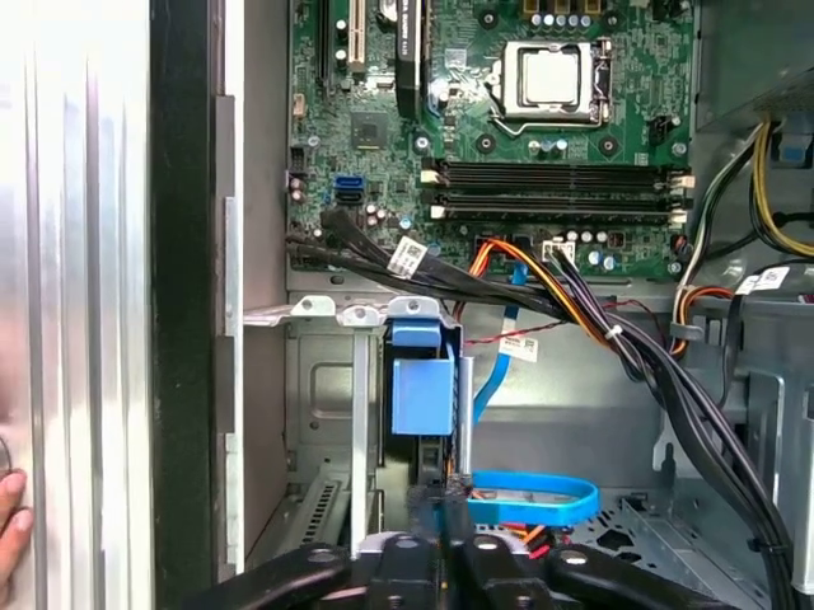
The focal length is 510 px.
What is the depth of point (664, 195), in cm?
29.8
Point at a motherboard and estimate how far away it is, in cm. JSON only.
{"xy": [459, 123], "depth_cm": 30.4}
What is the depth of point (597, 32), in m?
0.300
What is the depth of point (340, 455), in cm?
32.8
